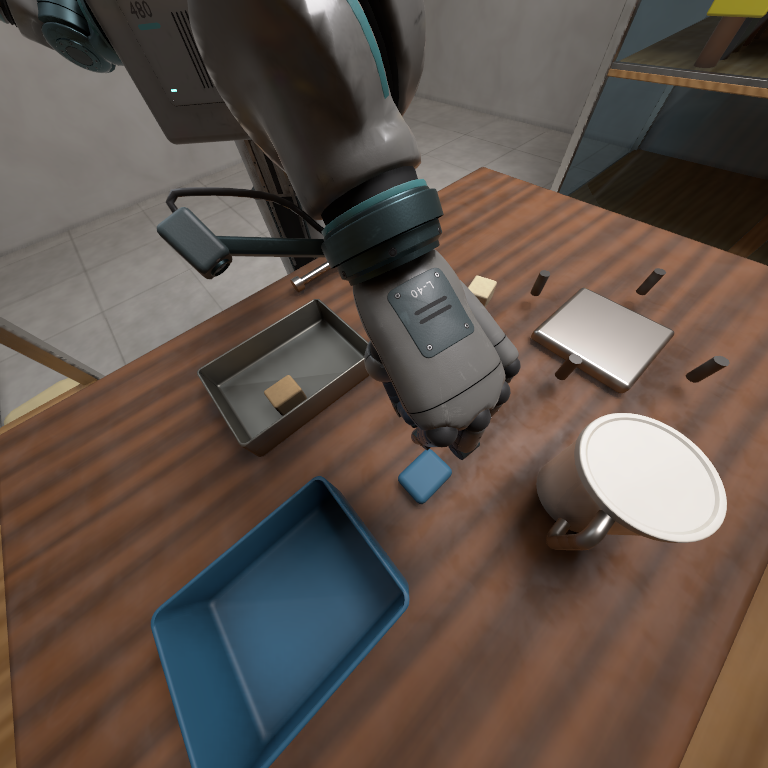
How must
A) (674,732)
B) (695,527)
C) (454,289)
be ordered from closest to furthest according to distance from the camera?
(454,289) → (695,527) → (674,732)

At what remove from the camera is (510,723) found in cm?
23.9

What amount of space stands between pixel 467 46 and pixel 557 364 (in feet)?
14.25

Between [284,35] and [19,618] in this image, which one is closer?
[284,35]

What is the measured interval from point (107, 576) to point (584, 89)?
413.1 centimetres

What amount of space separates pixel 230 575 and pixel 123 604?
0.441 feet

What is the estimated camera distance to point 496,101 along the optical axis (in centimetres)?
297.0

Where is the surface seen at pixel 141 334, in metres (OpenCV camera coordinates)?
(-1.482, -0.302, 1.665)

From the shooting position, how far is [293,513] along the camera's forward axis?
0.30 meters

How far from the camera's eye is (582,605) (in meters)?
0.28

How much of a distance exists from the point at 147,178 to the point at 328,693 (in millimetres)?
3805

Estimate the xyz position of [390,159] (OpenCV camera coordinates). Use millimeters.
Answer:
(3, -93, 114)

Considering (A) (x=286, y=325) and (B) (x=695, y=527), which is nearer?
(B) (x=695, y=527)

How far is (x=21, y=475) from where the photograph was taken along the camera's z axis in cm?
39.1

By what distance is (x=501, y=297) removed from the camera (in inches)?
19.85

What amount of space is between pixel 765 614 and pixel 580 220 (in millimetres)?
737

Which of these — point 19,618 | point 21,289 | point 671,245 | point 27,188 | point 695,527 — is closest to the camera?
point 695,527

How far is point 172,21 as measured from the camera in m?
0.45

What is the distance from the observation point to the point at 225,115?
546 millimetres

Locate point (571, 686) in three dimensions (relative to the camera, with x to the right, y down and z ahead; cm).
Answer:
(17.1, 27.5, 24.8)

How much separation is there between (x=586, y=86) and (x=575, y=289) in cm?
343.2

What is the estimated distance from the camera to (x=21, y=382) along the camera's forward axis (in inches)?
60.48

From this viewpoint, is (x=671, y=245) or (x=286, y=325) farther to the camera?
(x=671, y=245)
